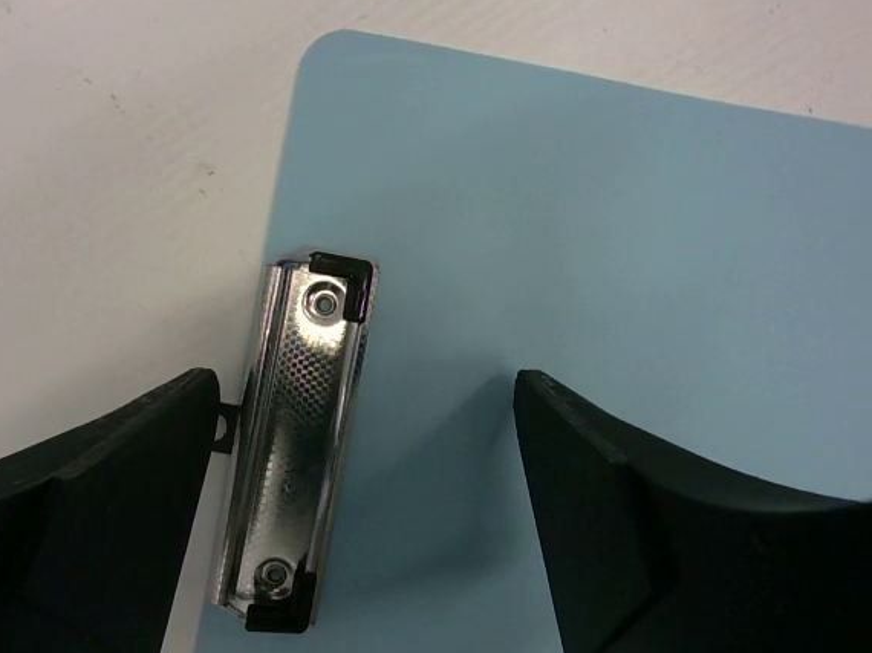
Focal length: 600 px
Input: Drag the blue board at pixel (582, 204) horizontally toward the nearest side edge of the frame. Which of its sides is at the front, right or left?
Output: Right
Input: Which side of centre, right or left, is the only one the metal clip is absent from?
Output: Right
